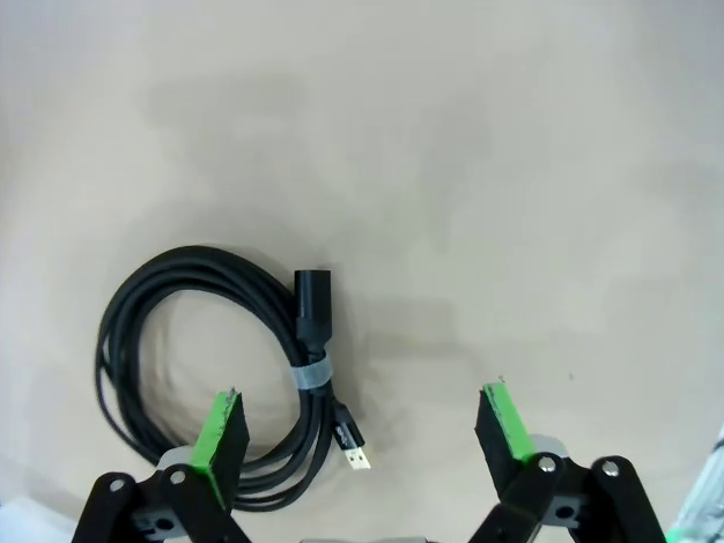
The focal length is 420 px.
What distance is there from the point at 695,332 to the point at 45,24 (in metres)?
0.431

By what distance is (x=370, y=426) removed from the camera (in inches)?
7.90

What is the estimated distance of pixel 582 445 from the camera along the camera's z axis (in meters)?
0.196

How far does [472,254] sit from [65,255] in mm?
219

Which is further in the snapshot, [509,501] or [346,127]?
[346,127]

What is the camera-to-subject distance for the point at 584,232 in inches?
6.98

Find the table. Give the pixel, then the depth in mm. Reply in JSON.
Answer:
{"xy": [515, 170], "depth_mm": 175}

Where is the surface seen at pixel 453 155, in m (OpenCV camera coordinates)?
(0.040, -0.051, 0.176)

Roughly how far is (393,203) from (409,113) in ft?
0.134

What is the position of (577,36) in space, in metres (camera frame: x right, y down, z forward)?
(0.103, -0.114, 0.161)

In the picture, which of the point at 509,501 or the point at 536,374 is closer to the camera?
the point at 509,501

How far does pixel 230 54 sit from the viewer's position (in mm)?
174

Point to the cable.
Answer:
[309, 336]

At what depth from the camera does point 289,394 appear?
7.89 inches

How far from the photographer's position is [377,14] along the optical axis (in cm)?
16.7

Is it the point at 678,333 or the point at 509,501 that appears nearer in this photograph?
the point at 509,501

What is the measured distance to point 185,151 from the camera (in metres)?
0.183

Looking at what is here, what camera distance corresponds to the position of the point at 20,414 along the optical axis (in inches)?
8.76

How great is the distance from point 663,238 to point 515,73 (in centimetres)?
11.1
